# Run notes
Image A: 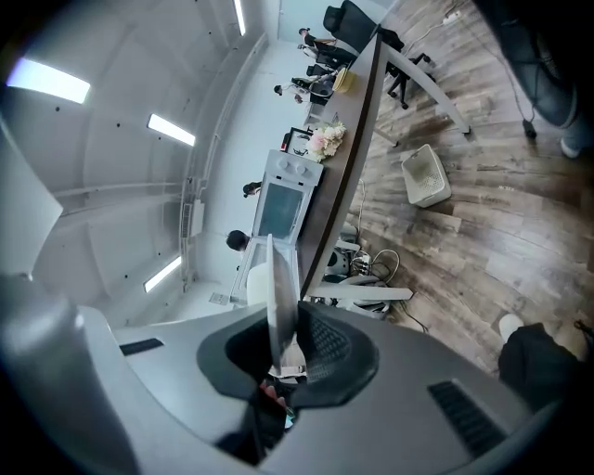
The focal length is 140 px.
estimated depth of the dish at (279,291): 9.0 centimeters
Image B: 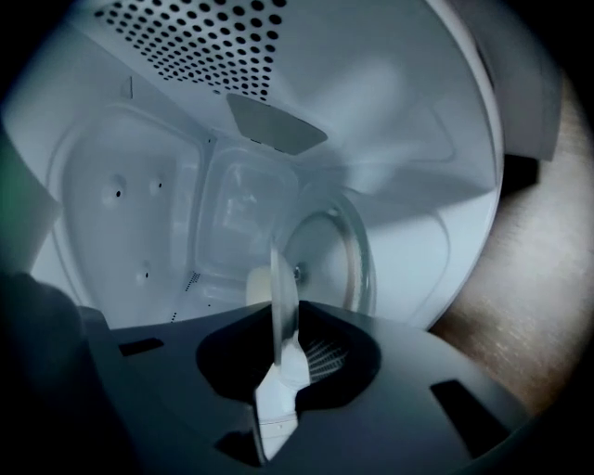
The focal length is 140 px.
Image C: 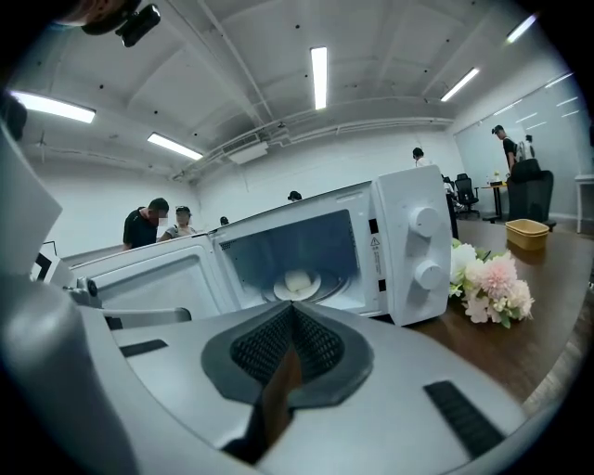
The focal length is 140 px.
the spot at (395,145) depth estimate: 279.0 centimeters
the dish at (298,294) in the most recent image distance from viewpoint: 31.7 centimeters
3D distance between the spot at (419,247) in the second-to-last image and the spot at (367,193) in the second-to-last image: 6.3 centimeters
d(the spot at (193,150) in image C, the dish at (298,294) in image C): 355.8 centimeters
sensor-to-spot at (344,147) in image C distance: 307.6 centimeters
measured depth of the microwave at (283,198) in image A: 67.8 centimeters
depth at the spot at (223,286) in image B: 28.8 centimeters
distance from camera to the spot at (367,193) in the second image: 10.9 centimeters
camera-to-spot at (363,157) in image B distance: 8.8 centimeters
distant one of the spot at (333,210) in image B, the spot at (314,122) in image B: the spot at (333,210) in image B
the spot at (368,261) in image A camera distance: 119.4 centimeters
